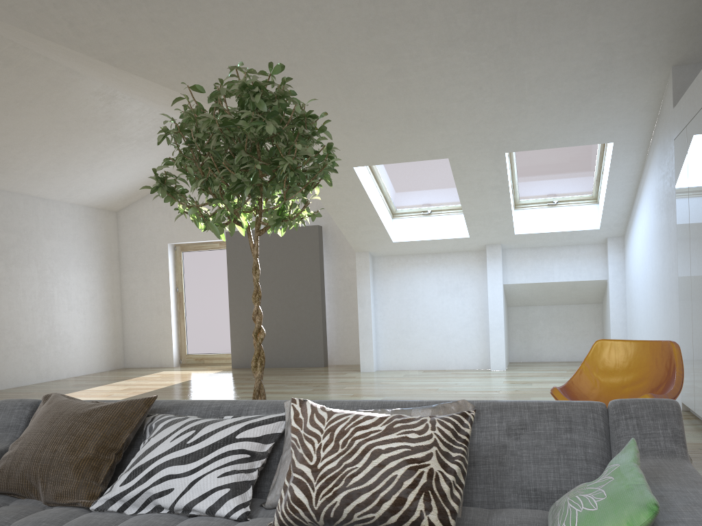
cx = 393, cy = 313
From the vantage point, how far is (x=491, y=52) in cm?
495

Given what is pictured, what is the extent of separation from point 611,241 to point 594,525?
713 centimetres

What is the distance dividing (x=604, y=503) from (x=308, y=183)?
164cm

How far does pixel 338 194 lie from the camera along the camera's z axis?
719 centimetres

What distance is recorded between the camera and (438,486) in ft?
5.13

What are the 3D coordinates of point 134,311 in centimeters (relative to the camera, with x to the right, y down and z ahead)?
(-458, -3, 1075)

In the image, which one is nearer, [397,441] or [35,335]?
[397,441]

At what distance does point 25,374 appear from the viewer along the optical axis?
28.7ft

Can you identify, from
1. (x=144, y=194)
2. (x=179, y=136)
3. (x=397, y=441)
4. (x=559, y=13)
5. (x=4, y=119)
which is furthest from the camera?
(x=144, y=194)

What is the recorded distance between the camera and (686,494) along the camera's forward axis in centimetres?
142

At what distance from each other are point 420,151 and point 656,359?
354 centimetres

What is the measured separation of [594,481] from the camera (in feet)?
4.87

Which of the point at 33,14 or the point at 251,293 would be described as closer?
the point at 33,14

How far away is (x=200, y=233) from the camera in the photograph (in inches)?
409

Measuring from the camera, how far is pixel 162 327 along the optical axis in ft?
34.9

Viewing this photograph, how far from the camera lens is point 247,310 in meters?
9.89

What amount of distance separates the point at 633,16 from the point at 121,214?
9.06 m

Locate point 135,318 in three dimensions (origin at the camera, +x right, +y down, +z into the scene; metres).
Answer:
(-4.55, 0.10, 10.75)

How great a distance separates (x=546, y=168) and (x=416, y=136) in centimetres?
192

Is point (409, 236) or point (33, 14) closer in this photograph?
point (33, 14)

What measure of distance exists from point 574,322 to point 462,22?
5364 mm

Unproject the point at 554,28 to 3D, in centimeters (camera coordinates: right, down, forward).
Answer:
(124, -220, 469)

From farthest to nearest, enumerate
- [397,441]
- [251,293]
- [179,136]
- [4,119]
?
[251,293], [4,119], [179,136], [397,441]
